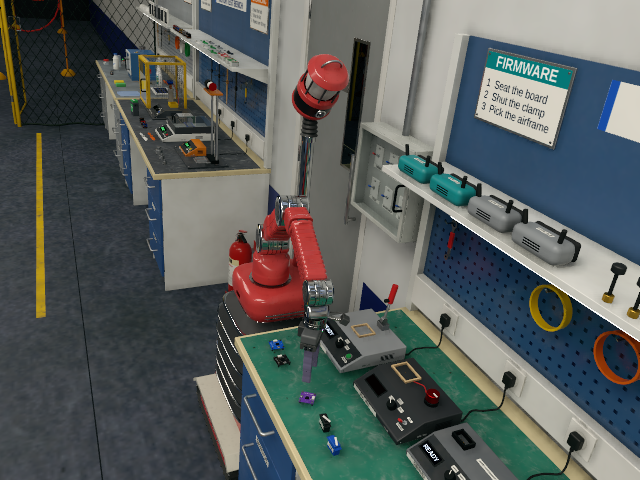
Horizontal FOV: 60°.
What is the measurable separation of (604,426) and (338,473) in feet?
2.326

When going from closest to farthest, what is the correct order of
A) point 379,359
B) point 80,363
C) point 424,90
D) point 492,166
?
1. point 492,166
2. point 379,359
3. point 424,90
4. point 80,363

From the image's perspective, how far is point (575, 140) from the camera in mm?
1459

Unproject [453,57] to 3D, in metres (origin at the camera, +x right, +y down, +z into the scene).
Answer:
(0.435, -0.595, 1.823)

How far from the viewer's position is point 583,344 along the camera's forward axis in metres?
1.502

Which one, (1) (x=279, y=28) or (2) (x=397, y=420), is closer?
(2) (x=397, y=420)

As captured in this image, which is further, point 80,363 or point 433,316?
point 80,363

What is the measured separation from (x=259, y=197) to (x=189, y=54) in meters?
2.268

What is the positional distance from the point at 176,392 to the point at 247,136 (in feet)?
5.778

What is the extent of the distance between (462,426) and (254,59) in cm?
283.7

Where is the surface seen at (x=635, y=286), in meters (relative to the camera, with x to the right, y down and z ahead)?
(0.695, 0.102, 1.231)

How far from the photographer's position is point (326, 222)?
298.2 centimetres

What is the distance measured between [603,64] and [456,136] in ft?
1.913

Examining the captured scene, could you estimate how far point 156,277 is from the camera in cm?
386.1

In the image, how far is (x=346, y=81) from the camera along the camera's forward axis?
2002mm

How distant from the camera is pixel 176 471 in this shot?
95.29 inches

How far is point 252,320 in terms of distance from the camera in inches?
89.50

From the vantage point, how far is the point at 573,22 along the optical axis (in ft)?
4.744

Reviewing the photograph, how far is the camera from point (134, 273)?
3.882 metres

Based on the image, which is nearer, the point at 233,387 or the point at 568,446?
the point at 568,446

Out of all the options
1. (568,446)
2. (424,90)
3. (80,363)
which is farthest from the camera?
(80,363)

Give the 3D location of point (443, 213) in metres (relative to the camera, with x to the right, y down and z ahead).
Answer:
(0.442, -0.095, 2.002)

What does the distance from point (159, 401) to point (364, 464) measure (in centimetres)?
159.5
